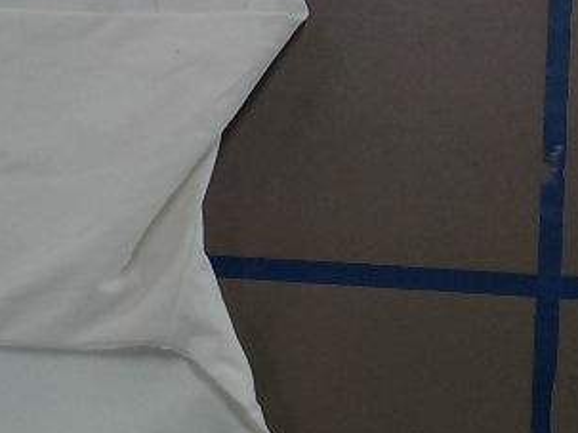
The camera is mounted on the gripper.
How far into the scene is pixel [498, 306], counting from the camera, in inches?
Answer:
Roughly 15 inches.
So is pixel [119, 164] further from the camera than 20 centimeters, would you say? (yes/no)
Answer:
Yes
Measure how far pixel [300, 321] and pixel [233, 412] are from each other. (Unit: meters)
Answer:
That's roughly 0.05 meters.
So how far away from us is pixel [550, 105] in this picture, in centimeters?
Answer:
Roughly 40 centimeters.
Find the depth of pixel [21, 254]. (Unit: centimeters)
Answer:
Roughly 38 centimeters from the viewpoint.
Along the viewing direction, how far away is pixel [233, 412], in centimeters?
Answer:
Approximately 38 centimeters.
